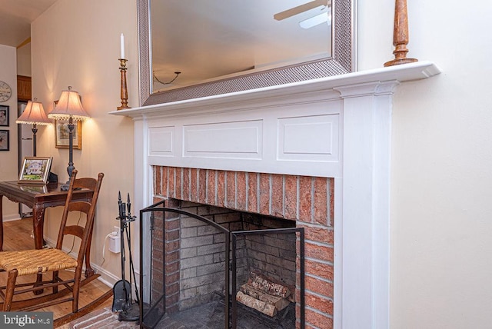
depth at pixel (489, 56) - 4.6ft
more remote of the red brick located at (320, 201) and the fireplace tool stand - the fireplace tool stand
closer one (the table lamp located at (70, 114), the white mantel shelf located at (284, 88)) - the white mantel shelf
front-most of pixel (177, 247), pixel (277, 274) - pixel (277, 274)
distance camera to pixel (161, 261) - 7.8ft
